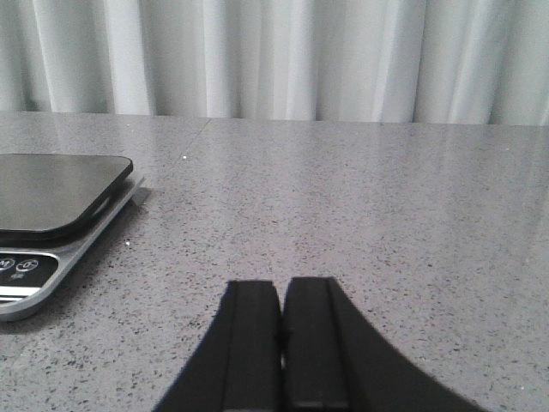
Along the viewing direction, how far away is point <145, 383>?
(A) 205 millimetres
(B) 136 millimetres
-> (A)
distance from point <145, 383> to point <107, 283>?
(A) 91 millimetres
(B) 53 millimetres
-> (A)
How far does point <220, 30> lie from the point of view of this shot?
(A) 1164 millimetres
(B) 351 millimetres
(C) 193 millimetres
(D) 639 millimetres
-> (D)
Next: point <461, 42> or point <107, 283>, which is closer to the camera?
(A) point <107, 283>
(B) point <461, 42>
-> (A)
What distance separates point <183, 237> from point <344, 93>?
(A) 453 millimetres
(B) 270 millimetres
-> (A)
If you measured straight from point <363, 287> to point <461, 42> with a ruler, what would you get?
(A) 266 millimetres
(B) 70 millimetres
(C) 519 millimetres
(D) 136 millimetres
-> (C)
